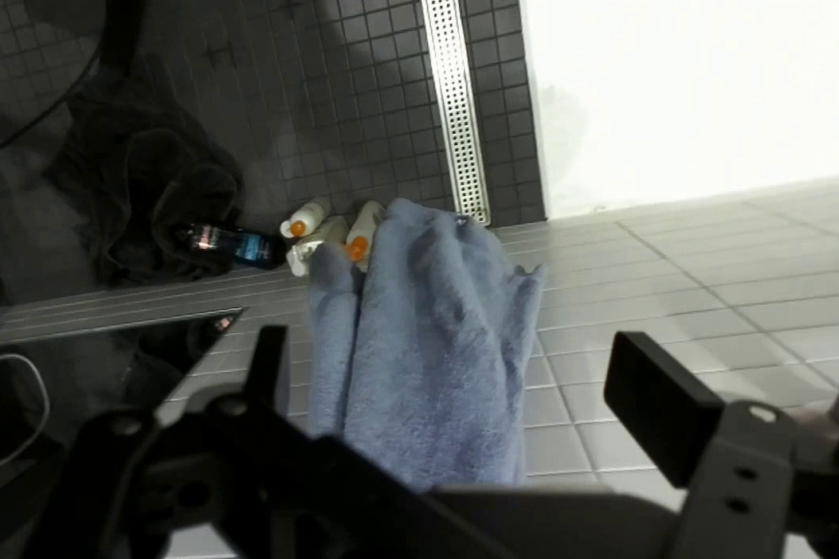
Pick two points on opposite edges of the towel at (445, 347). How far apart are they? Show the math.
Physical size ≈ 19.8 cm
Edges: (314, 335), (528, 356)
Size in the image = √((528 − 314)² + (356 − 335)²) = 215 px
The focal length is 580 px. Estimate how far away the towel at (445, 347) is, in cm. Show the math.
Depth = focal length × physical size / size in the image = 580 × 19.8 / 215 = 53.4 cm
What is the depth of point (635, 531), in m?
0.086
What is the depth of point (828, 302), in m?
0.692
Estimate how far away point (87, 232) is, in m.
1.556
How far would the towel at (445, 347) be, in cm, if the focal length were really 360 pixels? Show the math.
Depth = focal length × physical size / size in the image = 360 × 19.8 / 215 = 33.2 cm
